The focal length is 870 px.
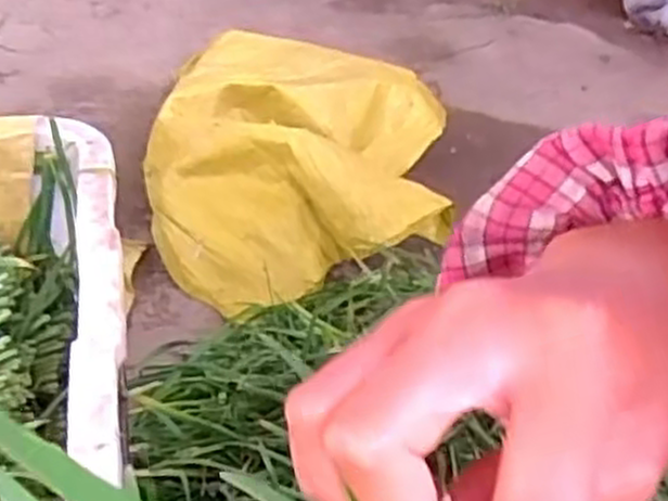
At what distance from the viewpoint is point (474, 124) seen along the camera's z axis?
1.598 metres

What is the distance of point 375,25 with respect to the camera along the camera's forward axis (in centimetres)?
197.4

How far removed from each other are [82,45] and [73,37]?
0.141ft

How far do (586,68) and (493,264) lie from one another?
1730 millimetres

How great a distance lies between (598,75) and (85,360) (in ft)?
5.341

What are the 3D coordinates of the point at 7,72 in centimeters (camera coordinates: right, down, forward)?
(-60.9, -33.2, 161.7)

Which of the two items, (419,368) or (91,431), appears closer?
(419,368)

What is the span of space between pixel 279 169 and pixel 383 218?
0.156 meters

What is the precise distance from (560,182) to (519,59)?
5.478 feet

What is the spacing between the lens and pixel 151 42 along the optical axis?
176.3cm

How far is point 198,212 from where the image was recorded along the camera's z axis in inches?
45.36

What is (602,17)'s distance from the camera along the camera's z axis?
211.8 cm

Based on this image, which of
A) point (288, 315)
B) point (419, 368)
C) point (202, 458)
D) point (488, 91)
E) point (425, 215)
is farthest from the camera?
point (488, 91)

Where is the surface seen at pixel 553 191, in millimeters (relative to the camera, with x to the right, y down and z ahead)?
(64, -17, 256)

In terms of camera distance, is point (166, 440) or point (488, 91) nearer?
point (166, 440)

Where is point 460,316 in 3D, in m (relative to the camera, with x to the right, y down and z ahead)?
(0.024, 0.013, 0.168)

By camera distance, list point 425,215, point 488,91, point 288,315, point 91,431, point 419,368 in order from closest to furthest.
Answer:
point 419,368, point 91,431, point 288,315, point 425,215, point 488,91

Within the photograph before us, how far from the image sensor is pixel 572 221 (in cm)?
25.9

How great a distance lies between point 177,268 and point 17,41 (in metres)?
0.825

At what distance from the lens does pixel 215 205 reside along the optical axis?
115.6cm

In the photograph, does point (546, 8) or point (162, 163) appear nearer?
point (162, 163)

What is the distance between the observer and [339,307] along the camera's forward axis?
3.312 ft

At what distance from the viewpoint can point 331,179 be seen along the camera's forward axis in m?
1.128
